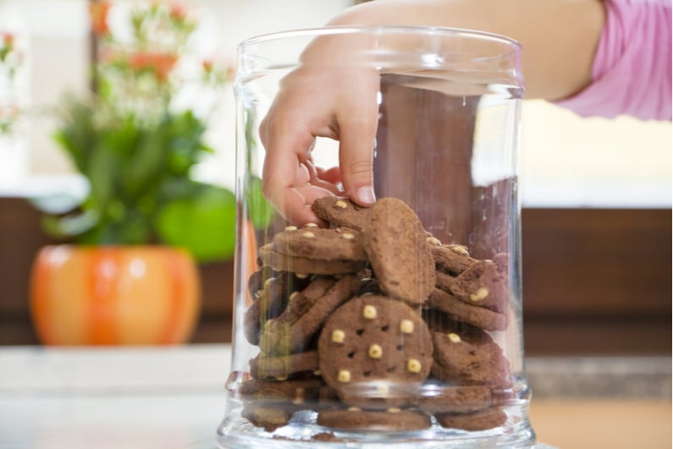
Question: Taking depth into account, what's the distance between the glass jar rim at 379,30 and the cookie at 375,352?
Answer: 15.5 cm

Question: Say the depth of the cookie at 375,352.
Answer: 60.7 cm

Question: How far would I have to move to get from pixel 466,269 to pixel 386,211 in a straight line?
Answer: 5.4 cm

